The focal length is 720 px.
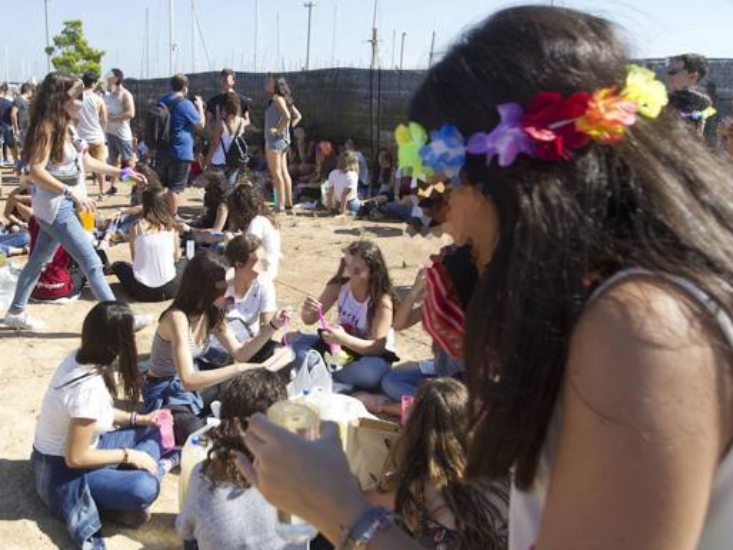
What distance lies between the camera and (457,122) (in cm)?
99

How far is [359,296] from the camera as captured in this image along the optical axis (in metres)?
4.63

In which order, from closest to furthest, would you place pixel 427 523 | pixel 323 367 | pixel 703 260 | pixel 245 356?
1. pixel 703 260
2. pixel 427 523
3. pixel 323 367
4. pixel 245 356

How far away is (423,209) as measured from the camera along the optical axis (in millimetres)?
1451

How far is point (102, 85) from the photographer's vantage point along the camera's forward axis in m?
17.1

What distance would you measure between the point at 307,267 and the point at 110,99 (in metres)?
6.22

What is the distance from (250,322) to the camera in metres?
4.81

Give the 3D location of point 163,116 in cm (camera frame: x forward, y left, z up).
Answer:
(901, 255, 199)

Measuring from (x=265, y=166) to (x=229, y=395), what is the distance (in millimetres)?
10998

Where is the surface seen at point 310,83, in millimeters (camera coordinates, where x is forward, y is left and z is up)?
(13882, 1074, 3687)

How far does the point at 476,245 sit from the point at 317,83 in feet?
43.3

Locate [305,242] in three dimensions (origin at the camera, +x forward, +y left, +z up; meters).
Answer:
(8.77, 0.75, 0.40)

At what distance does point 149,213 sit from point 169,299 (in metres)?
0.80

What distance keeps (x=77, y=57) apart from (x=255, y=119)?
32.7 meters

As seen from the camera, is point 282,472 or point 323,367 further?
point 323,367

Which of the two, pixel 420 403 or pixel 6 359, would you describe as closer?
pixel 420 403

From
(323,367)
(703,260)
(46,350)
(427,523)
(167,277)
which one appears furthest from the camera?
(167,277)

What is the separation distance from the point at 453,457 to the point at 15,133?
14.9 metres

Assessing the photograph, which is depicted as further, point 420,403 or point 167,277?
point 167,277

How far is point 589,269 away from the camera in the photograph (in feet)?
2.86

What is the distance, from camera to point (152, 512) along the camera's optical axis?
3.39 meters

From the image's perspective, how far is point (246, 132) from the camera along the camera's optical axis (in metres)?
15.3

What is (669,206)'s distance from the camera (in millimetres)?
877
